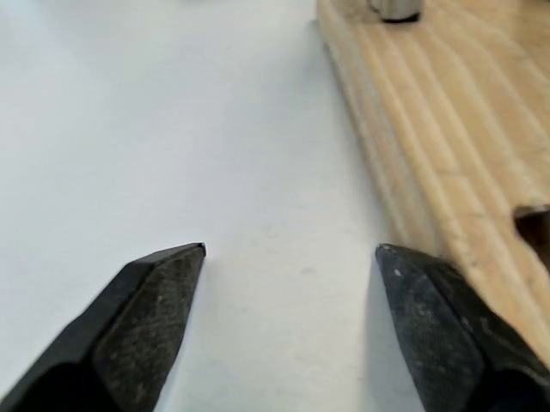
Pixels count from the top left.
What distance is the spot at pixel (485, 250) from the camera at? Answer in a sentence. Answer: The distance between the lens and the spot at pixel (485, 250) is 7.4 cm.
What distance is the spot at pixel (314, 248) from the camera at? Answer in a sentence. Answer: The distance between the lens and the spot at pixel (314, 248) is 10.4 cm.
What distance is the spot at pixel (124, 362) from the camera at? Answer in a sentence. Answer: The distance between the lens and the spot at pixel (124, 362) is 5.7 cm.
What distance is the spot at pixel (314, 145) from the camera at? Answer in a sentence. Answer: The distance between the lens and the spot at pixel (314, 145) is 12.9 cm.
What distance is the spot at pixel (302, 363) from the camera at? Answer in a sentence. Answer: The distance between the lens and the spot at pixel (302, 363) is 8.4 cm.
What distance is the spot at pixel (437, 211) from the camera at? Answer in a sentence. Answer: The distance between the lens and the spot at pixel (437, 211) is 7.6 cm.
